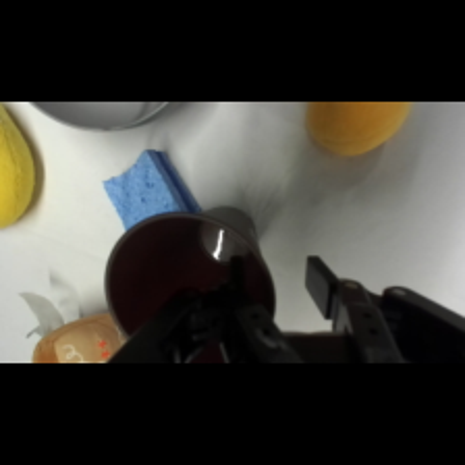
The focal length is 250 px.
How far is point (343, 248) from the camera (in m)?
0.239
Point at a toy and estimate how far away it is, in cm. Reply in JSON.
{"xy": [17, 162], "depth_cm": 24.3}
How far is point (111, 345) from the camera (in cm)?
24.9
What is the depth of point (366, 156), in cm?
21.7
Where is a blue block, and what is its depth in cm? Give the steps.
Location: (152, 185)
Opposite edges: (120, 215), (179, 177)
Size in pixels = sqrt((179 - 120)**2 + (215 - 177)**2) = 70 px
True size ~ 6.2 cm
Depth = focal length * true size / size in pixels = 250 * 6.2 / 70 = 22.1 cm
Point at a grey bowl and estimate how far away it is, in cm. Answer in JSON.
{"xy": [84, 115], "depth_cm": 21.1}
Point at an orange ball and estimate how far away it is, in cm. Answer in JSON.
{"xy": [345, 127], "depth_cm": 17.4}
